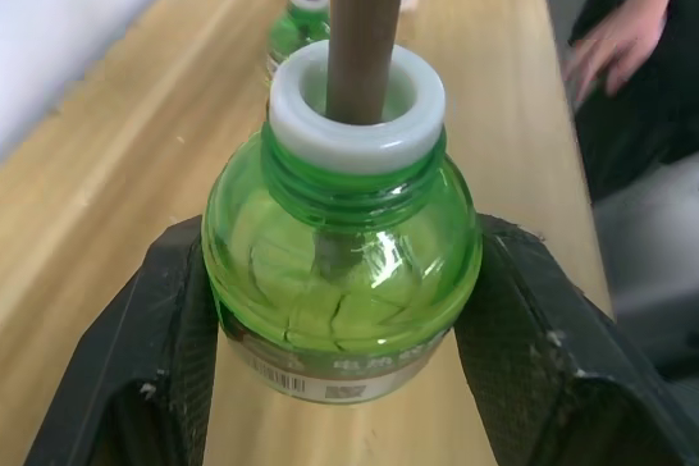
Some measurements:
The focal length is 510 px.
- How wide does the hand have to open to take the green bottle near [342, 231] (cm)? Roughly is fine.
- It measures about 4 centimetres.
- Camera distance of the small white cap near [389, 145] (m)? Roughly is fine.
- The depth is 0.06 metres.
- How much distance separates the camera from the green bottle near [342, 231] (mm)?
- 65 millimetres or so.
